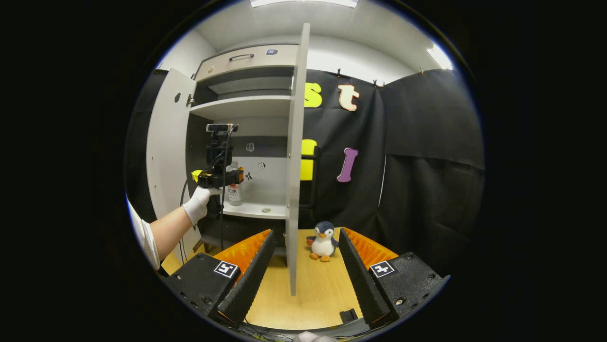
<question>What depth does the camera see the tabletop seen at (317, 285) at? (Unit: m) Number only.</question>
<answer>0.431</answer>
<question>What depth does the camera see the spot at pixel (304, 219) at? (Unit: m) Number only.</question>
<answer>1.053</answer>
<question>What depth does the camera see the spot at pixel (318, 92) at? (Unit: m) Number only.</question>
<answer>0.825</answer>
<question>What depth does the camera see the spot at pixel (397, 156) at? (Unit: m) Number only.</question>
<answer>0.852</answer>
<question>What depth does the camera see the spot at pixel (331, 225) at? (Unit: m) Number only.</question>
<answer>0.630</answer>
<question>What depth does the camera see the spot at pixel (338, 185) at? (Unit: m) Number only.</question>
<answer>1.022</answer>
